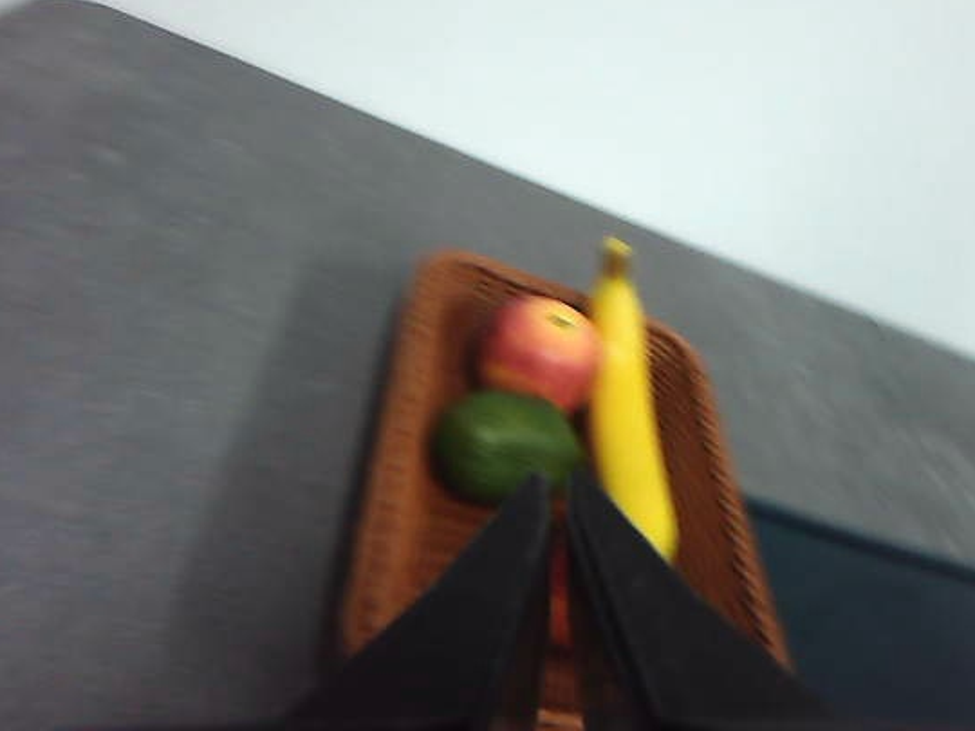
[request] How far should the hand move laterally to line up with the basket located at x=392, y=497? [cm] Return JSON. Positive means right.
[reply] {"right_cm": -6.9}
[request] How far does the arm still need to advance before the fingertips are even with the basket located at x=392, y=497? [cm] Return JSON.
[reply] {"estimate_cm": 18.3}
